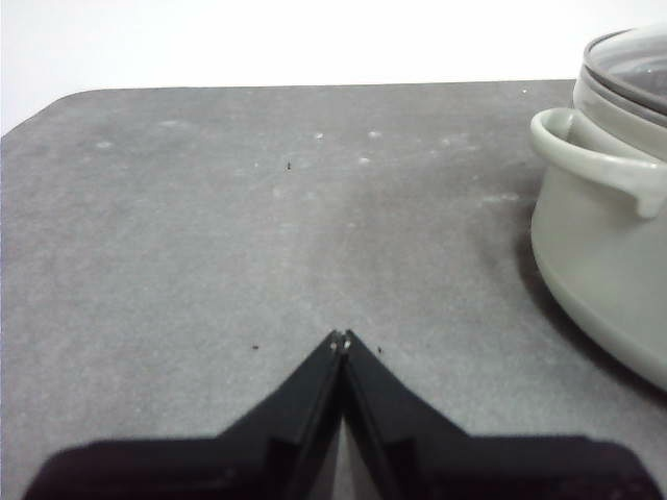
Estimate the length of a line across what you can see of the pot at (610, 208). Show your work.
Physical span ≈ 18.3 cm
Opposite edges: (598, 38), (598, 344)
Span in pixels = 344 - 38 = 306 px
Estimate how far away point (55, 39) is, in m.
0.691
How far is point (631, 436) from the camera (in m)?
0.225
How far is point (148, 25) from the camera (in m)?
0.681
